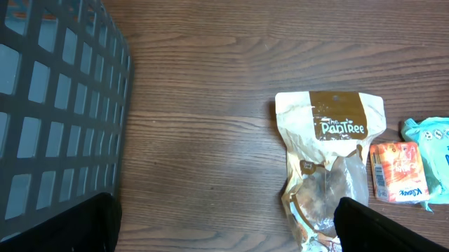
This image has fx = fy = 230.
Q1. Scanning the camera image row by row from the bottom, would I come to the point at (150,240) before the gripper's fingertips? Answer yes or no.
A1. yes

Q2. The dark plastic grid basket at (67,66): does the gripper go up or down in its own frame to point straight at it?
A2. up

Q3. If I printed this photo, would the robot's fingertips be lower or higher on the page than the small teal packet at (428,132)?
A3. lower

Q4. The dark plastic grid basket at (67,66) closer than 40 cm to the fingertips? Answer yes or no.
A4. yes

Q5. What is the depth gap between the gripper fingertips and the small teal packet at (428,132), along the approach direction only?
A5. 19.5 cm

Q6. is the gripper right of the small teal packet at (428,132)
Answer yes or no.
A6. no

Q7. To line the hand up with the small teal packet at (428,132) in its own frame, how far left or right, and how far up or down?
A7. right: 27.0 cm, down: 6.7 cm

